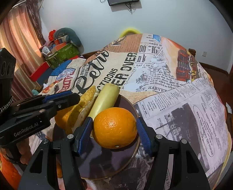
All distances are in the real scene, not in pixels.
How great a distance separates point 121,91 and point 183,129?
0.564 ft

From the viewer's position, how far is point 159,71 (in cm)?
24.2

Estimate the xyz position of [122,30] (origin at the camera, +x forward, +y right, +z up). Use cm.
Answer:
(104.4, 12.7, 95.6)

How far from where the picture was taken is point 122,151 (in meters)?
0.13

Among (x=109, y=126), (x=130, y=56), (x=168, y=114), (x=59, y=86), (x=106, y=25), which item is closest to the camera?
(x=109, y=126)

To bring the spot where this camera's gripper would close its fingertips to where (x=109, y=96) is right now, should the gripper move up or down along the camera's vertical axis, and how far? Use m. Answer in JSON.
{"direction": "up", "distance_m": 0.037}

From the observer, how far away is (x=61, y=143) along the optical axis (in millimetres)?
61

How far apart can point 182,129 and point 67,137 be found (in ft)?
0.60

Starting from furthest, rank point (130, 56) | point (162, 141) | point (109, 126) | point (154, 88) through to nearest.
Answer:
point (130, 56), point (154, 88), point (109, 126), point (162, 141)

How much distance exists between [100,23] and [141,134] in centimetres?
148.2

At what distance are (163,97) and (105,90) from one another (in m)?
0.13

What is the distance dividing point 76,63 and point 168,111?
36.89 inches

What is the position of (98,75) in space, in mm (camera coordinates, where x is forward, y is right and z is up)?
(320, -55, 80)

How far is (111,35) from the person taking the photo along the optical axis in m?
1.15

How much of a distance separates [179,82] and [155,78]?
74mm

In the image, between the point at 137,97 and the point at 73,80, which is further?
the point at 73,80

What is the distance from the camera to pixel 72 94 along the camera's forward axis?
0.13 meters

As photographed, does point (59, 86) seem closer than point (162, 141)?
No

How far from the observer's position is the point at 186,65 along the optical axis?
24.8 centimetres

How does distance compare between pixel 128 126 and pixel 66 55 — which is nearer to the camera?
pixel 128 126

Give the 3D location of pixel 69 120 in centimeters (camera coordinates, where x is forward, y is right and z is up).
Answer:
(13.7, -7.5, -3.9)

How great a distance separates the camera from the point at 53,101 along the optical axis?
10.0 centimetres

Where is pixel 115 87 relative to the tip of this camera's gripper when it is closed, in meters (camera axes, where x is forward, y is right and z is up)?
(0.049, 0.001, 0.056)

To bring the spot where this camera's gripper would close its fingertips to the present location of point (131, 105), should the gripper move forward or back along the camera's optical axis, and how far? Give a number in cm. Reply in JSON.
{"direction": "forward", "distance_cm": 4.1}

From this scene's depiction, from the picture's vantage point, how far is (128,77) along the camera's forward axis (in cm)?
27.2

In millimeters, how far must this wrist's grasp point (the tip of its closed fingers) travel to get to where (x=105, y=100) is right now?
47

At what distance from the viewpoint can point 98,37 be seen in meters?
1.23
